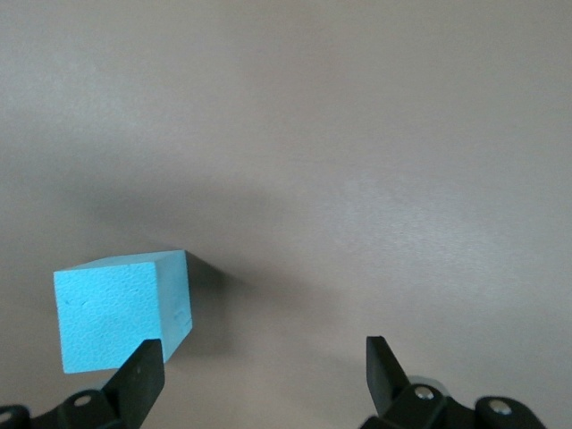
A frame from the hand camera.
**Question:** Check whether the blue block sits less than 210mm away from the jaw tips. Reply YES or NO.
**Answer:** YES

